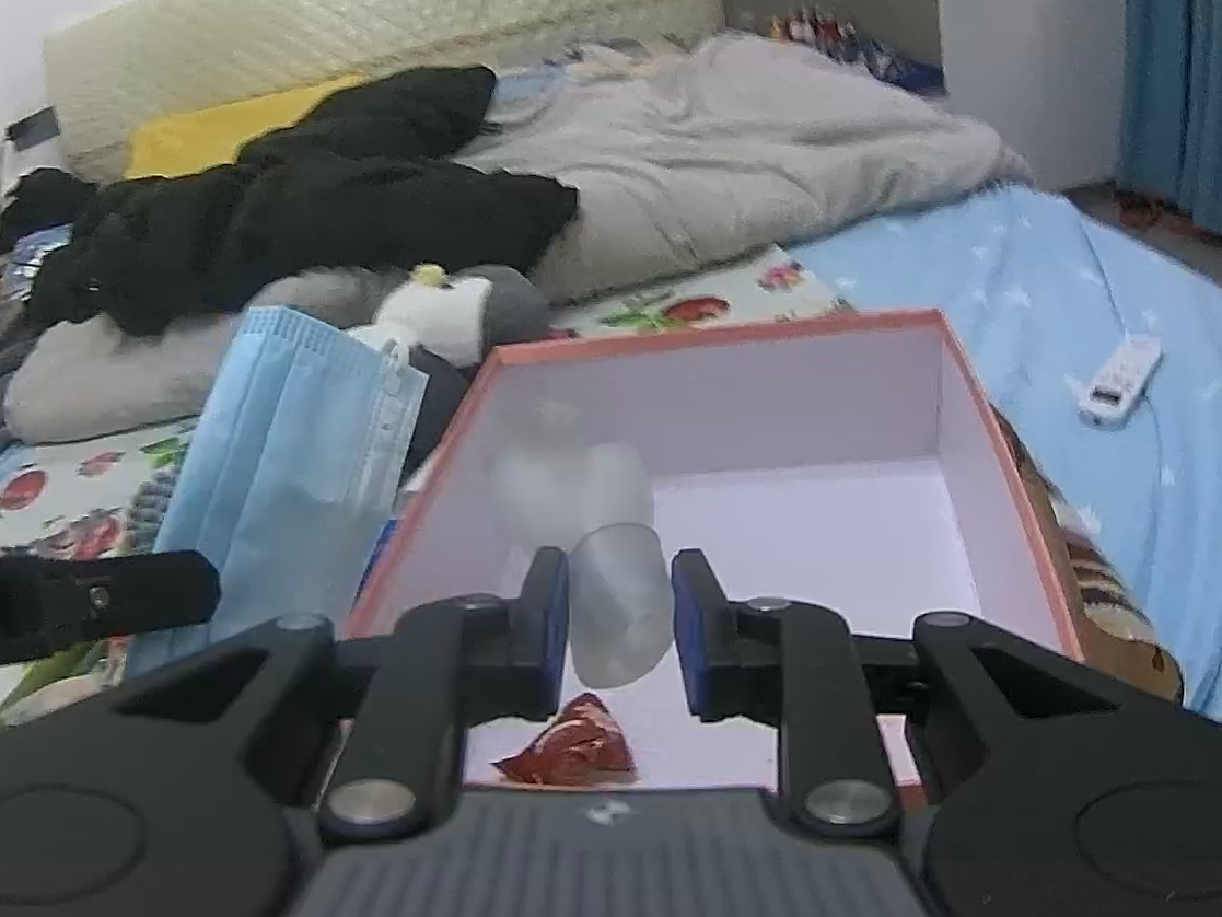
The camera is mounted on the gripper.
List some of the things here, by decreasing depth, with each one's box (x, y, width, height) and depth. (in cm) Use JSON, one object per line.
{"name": "yellow pillow", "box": [125, 74, 240, 104], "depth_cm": 172.1}
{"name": "gray blanket", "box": [458, 34, 570, 269], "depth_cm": 100.0}
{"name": "gray blanket", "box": [2, 269, 401, 174], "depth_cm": 81.4}
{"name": "black jacket", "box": [28, 67, 550, 268], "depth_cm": 79.2}
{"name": "gray plush toy", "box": [350, 265, 201, 105], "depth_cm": 66.7}
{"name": "white box", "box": [347, 311, 734, 477], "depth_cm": 55.0}
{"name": "white remote control", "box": [1080, 336, 82, 91], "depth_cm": 53.9}
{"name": "red snack packet", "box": [493, 693, 143, 94], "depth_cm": 37.0}

